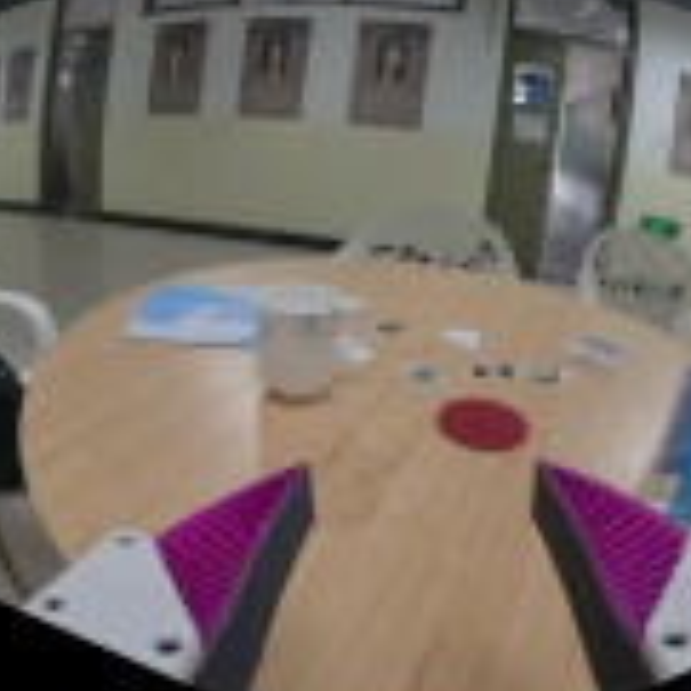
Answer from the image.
<question>Judging from the image, how far is the spot at (48, 139) from the round light-wood table at (385, 631)? Tell me briefly.</question>
<answer>approx 5.76 m</answer>
<question>Judging from the image, how far is the white cylindrical cup at (305, 345) from the spot at (48, 299)? Tell me briefly.</question>
<answer>approx 2.95 m</answer>
<question>Judging from the image, how far is the spot at (179, 499) from the spot at (316, 488)? Tell me briefly.</question>
<answer>approx 0.11 m</answer>
<question>Judging from the image, how far is the spot at (294, 31) from the spot at (82, 191)? Tell me briefly.</question>
<answer>approx 2.69 m</answer>
